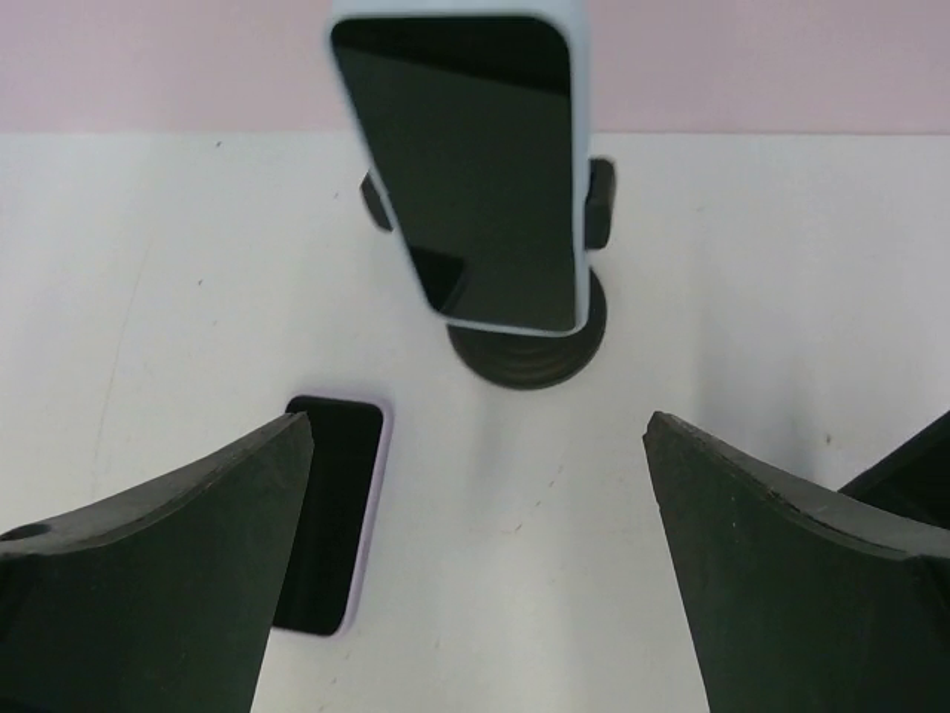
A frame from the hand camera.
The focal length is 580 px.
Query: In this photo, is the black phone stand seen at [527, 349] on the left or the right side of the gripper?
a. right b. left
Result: a
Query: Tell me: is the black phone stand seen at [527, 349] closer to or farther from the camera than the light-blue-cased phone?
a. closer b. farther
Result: b
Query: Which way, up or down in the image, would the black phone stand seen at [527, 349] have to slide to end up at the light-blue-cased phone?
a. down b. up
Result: b
